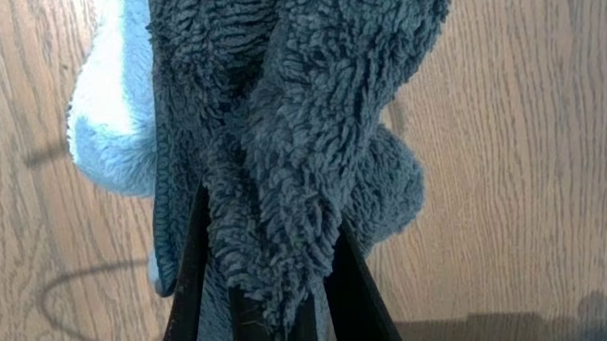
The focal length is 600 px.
depth to the point at (81, 37): 0.415 m
Euclidean distance the point at (482, 201) to the point at (114, 238): 0.297 m
the point at (482, 201) depth value: 0.495 m
viewer distance to the point at (520, 6): 0.443 m
depth at the point at (114, 238): 0.472 m
